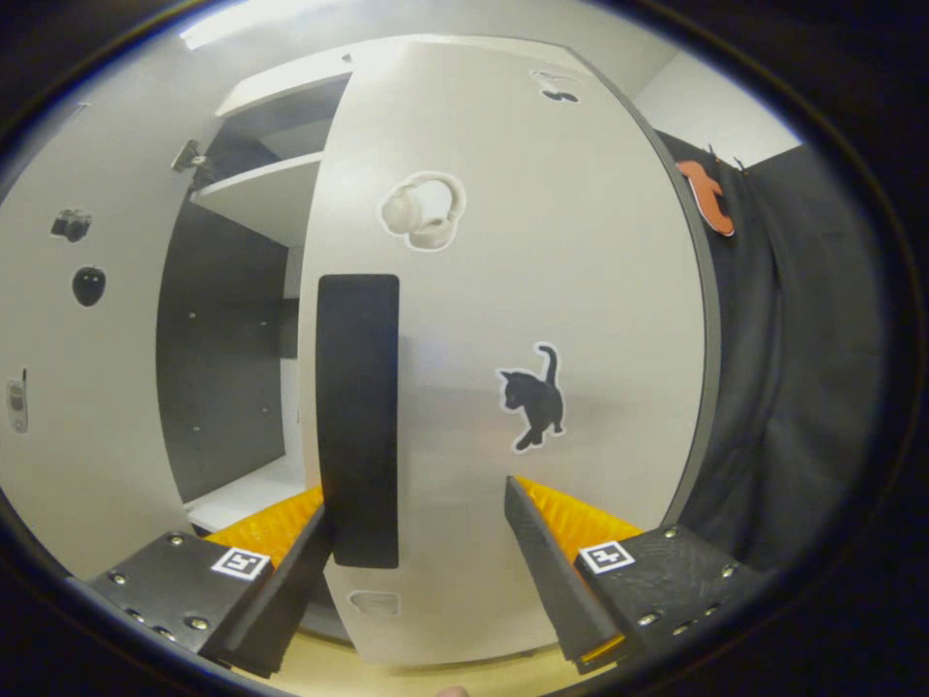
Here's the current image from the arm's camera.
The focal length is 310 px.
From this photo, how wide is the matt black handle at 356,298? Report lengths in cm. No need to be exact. 3 cm
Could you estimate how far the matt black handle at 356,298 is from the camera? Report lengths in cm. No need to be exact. 12 cm
